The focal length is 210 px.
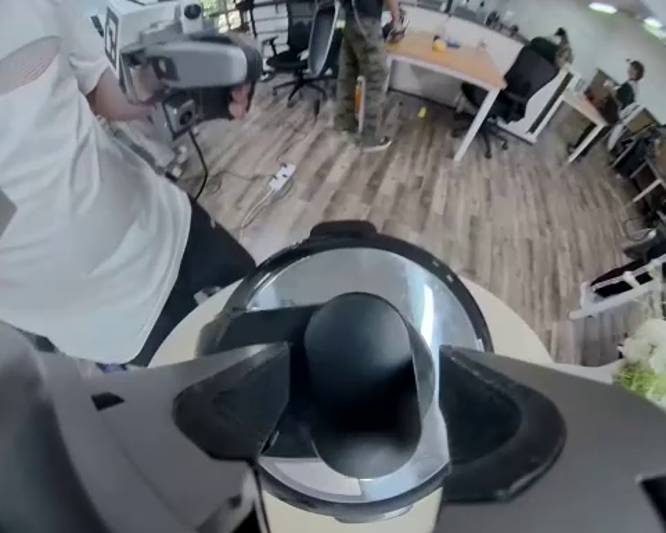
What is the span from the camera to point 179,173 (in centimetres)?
152.6

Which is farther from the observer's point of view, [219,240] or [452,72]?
[452,72]

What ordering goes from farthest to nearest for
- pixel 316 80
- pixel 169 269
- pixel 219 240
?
1. pixel 316 80
2. pixel 219 240
3. pixel 169 269

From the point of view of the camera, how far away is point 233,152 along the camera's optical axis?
5.231 feet

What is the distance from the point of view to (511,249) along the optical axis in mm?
1222

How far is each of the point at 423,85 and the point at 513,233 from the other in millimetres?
1954

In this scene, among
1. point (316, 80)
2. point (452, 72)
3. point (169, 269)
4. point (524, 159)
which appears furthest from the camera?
point (316, 80)

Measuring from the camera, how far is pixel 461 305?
16.7 cm

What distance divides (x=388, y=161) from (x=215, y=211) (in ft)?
4.543

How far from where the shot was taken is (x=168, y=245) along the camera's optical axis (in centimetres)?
34.2

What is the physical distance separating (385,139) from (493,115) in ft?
3.490

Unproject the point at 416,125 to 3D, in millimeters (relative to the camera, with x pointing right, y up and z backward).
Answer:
(809, 1410, -1699)

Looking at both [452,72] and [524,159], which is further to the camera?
[524,159]

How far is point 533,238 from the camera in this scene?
1245mm

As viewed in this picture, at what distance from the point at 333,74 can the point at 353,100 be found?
1237 millimetres

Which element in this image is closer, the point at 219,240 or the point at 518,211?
the point at 219,240

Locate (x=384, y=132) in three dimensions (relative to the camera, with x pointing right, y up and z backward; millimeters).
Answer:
(454, 1240, -1652)

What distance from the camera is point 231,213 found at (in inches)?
54.14

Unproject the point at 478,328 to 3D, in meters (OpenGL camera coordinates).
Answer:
(0.129, -0.059, -0.160)

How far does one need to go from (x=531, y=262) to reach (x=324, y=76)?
293.2cm

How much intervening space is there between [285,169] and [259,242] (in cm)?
62.7

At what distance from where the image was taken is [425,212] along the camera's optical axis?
52.98 inches

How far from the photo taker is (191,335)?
0.377 m
